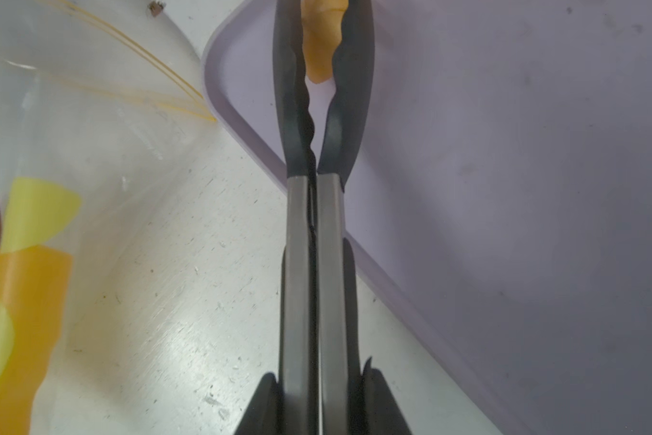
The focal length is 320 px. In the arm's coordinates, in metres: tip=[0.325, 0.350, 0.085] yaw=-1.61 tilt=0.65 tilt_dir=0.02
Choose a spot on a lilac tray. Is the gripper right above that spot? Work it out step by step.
Lilac tray: at (542, 192)
Spot straight below the gripper: (288, 386)
Offset right in the picture ≈ 0.125 m
Offset up in the picture ≈ 0.069 m
Picture right, in the arm's axes = (cos(yaw), sin(yaw)) = (cos(-1.61), sin(-1.61)) = (-0.039, -0.999)
Picture up, in the arm's axes = (-sin(yaw), cos(yaw)) = (0.999, -0.039)
Move = offset right * picture right + offset up * picture up = 0.125 * (-0.039, -0.999) + 0.069 * (0.999, -0.039) = (0.064, -0.128) m
Target = tip + move = (0.325, 0.350) + (0.064, -0.128) = (0.389, 0.222) m
Length of the move = sqrt(0.064^2 + (-0.128)^2) = 0.143 m
Lined up (within 0.02 m)? 0.143 >= 0.02, so no
